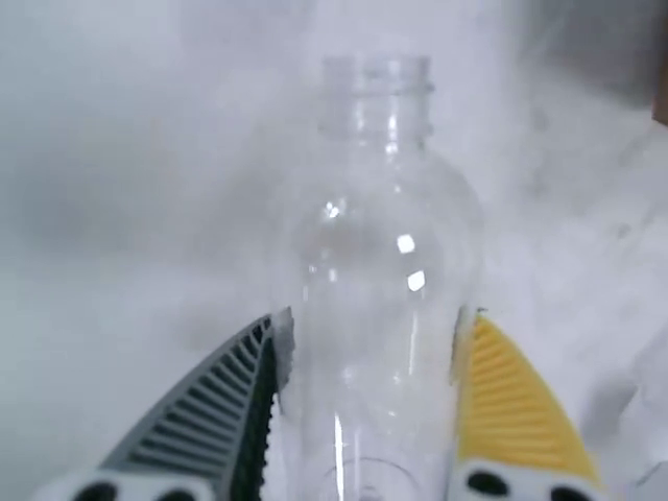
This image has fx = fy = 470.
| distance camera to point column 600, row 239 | 5.2 inches |
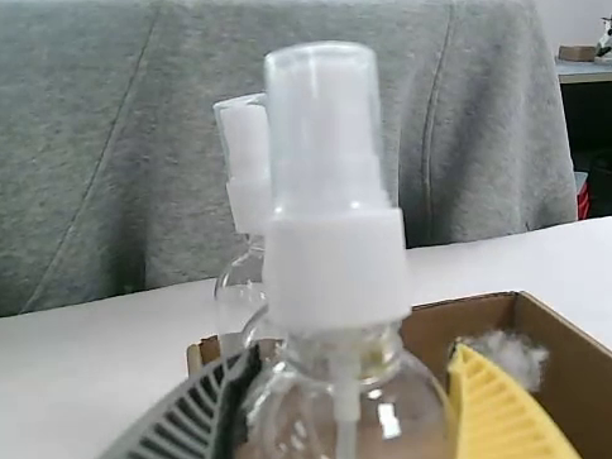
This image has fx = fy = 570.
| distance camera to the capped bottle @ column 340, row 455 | 3.7 inches |
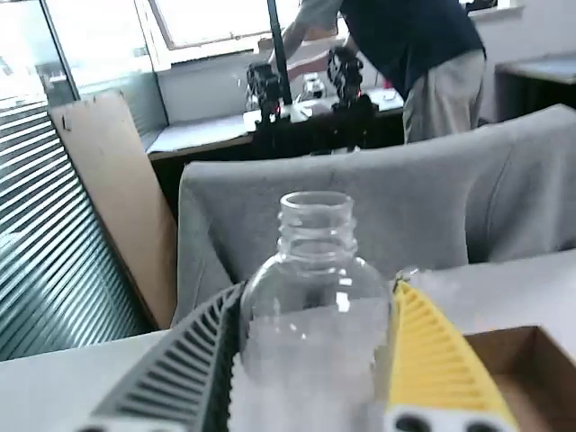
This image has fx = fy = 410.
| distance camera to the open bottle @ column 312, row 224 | 4.1 inches |
